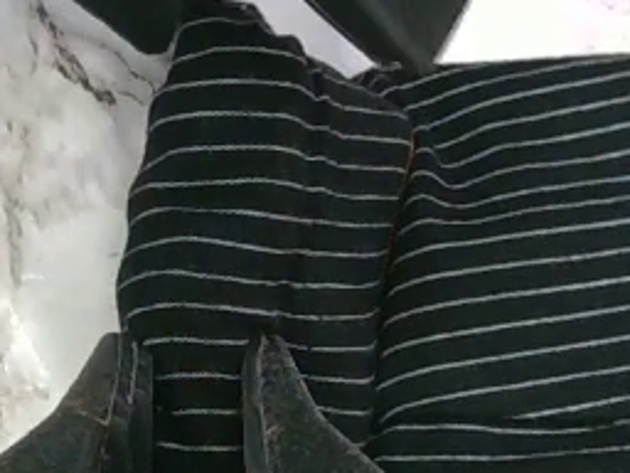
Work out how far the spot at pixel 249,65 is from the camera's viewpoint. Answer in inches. Approximately 5.9 inches.
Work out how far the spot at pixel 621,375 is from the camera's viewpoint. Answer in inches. Approximately 6.3 inches.
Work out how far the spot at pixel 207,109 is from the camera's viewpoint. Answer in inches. Approximately 5.9 inches.
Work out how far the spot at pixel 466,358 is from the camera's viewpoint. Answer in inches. Approximately 6.4 inches.
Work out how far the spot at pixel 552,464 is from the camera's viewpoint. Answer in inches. Approximately 6.1 inches.
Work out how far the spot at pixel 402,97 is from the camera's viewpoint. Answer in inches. Approximately 7.1 inches.
